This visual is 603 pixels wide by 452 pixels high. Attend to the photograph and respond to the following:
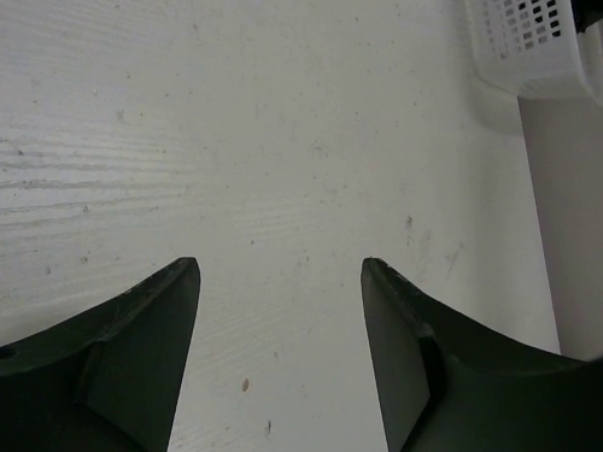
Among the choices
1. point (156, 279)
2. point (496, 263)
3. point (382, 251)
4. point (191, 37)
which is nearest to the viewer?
point (156, 279)

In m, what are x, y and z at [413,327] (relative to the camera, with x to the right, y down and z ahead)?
(0.021, 0.019, 0.089)

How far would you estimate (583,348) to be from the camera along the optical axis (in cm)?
69.2

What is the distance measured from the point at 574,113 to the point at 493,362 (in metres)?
0.72

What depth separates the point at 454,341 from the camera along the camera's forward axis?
3.16 inches

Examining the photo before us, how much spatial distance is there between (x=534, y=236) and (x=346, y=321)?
450mm

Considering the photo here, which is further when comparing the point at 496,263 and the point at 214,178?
the point at 496,263

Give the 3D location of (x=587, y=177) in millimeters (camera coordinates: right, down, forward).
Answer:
(404, -68, 663)

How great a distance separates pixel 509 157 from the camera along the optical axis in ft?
1.94

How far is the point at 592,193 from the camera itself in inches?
26.07

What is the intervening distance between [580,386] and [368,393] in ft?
0.92

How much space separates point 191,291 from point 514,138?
58.2 centimetres

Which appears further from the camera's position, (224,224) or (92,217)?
(224,224)

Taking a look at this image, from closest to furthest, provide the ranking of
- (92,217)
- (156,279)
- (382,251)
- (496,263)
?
(156,279), (92,217), (382,251), (496,263)

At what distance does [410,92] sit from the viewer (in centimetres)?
40.2

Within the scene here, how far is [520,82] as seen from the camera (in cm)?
53.6

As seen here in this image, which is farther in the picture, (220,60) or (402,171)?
(402,171)

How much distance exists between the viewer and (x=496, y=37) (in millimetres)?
507

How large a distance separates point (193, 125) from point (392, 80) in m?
0.21

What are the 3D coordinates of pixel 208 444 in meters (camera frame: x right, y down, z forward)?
(-0.041, 0.096, 0.207)

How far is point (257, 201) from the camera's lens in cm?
24.7

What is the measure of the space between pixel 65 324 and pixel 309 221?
0.637 ft

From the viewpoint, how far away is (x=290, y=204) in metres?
0.27
